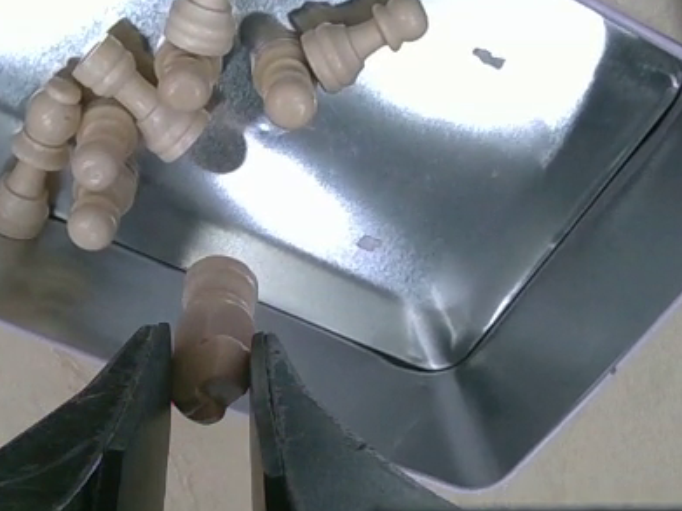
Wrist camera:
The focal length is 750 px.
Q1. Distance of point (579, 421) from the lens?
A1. 26.3 cm

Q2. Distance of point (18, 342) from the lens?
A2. 22.4 cm

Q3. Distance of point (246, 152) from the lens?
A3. 19.5 cm

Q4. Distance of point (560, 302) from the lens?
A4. 20.9 cm

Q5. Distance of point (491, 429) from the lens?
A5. 21.1 cm

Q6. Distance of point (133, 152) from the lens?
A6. 17.5 cm

